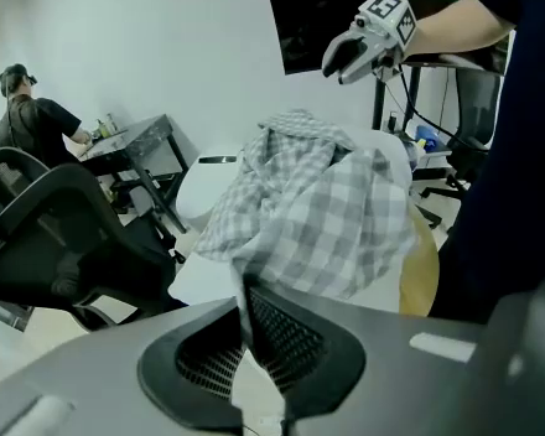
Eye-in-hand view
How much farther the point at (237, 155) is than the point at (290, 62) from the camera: 58.4 cm.
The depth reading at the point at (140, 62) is 77.4 cm.
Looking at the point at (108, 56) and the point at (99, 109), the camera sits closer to the point at (108, 56).
